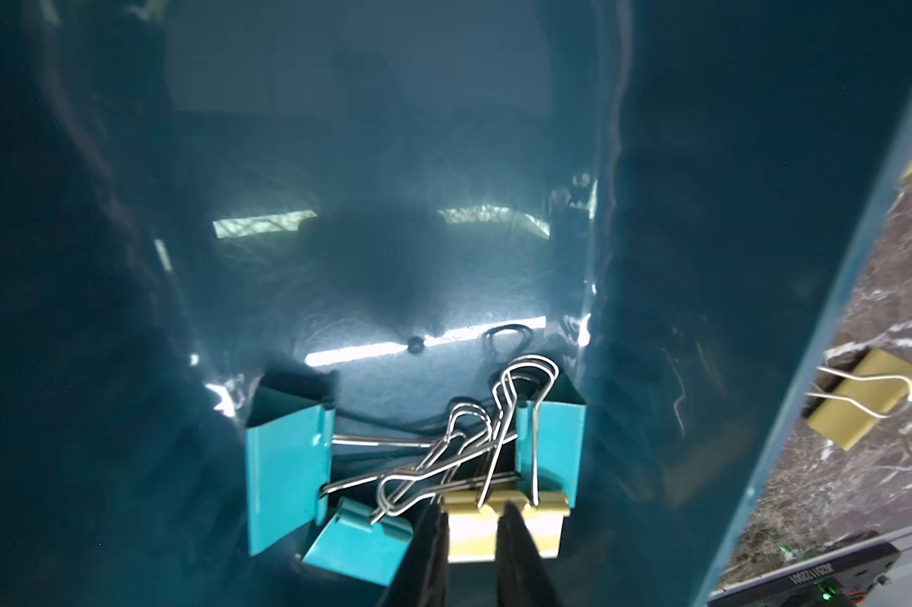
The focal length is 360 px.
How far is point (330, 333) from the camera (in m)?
0.116
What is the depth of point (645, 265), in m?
0.114
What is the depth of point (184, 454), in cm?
10.6
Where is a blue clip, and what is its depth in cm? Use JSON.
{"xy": [361, 550], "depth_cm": 13.6}
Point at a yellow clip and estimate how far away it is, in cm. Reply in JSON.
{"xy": [471, 523], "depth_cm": 13.4}
